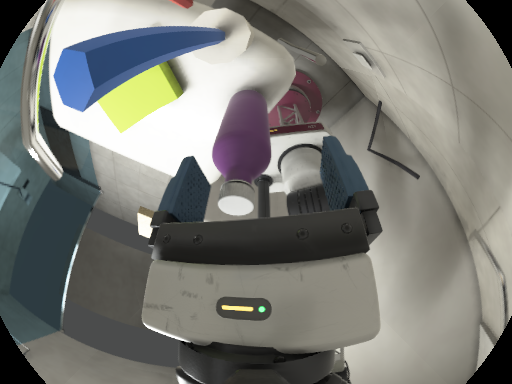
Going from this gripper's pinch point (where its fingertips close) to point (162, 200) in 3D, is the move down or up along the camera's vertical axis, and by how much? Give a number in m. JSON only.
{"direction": "down", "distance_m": 0.027}

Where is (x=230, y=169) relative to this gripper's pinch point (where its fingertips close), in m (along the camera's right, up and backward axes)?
(-0.028, 0.001, -0.040)

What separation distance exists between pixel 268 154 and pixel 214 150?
60mm

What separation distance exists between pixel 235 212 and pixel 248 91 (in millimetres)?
209

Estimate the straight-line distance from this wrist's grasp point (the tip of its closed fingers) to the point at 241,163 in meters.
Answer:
0.043

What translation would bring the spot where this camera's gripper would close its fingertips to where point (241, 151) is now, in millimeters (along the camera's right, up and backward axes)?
(-17, 19, -39)

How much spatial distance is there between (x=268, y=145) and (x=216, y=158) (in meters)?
0.060

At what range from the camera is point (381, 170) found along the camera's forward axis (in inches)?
30.62

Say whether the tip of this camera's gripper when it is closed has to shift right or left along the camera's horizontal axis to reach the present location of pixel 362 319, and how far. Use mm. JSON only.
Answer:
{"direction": "right", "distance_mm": 31}

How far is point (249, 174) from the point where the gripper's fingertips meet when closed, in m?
0.042

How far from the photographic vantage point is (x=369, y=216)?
6.6 centimetres

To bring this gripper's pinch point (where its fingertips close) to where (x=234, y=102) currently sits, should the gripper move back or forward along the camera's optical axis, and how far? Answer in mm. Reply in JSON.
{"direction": "forward", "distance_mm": 102}

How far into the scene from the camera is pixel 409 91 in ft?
0.853

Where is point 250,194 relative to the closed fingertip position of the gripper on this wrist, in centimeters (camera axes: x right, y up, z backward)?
(-0.8, -2.4, -2.3)

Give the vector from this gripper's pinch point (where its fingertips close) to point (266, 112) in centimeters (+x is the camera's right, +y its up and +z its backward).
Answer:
(1.3, 9.9, -11.1)

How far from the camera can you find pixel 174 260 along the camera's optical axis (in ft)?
0.210

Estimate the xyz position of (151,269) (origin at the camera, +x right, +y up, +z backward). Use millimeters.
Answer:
(-47, -35, -62)

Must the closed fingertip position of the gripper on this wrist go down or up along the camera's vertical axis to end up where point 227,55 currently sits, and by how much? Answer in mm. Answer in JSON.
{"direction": "up", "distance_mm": 105}

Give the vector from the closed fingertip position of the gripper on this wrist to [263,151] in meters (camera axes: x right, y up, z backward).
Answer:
(0.005, 0.021, -0.050)

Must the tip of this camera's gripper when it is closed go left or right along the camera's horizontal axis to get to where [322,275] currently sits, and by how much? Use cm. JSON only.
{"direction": "right", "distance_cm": 1.9}
